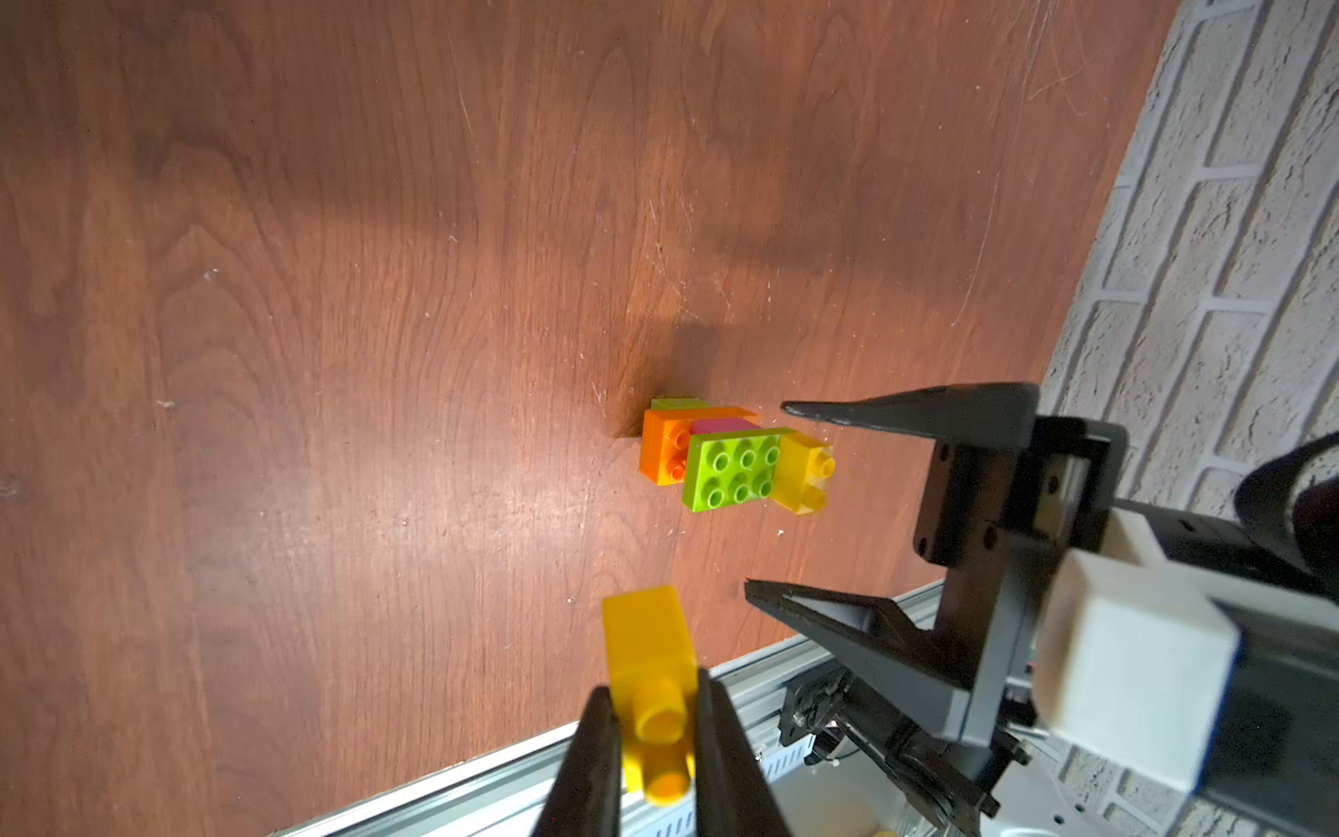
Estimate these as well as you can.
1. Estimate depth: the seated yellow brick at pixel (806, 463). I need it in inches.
The seated yellow brick at pixel (806, 463) has a depth from the camera of 9 inches.
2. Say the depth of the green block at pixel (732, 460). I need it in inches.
Relative to the camera, the green block at pixel (732, 460) sits at a depth of 9 inches.
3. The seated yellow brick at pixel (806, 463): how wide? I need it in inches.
To grasp the seated yellow brick at pixel (806, 463), the gripper must open about 1 inch.
